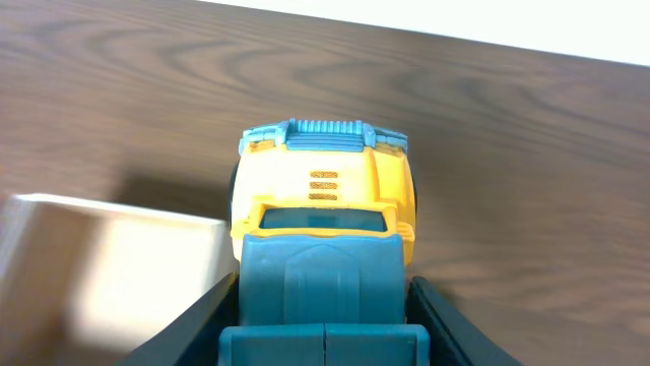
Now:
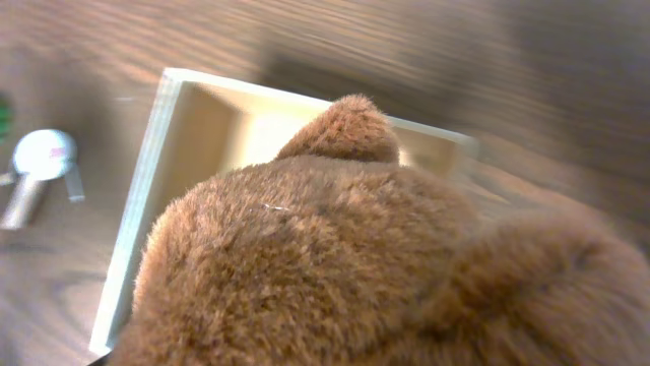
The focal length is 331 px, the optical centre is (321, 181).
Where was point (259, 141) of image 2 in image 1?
[114, 238]
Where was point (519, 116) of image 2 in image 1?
hidden
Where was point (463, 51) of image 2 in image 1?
hidden
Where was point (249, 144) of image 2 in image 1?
[106, 241]
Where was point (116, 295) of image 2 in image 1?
out of view
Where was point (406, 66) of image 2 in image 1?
[222, 174]
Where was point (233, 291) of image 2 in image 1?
moved
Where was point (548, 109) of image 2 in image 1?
hidden
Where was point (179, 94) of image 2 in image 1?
[27, 211]
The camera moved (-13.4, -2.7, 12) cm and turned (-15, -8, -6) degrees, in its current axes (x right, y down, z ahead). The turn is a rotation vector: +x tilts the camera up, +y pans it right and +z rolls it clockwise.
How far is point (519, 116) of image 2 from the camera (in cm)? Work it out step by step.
In image 1: hidden, so can't triangulate
Estimated depth ≈ 27.3 cm
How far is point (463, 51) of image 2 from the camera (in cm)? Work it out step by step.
In image 1: hidden, so can't triangulate
Estimated depth ≈ 28.2 cm
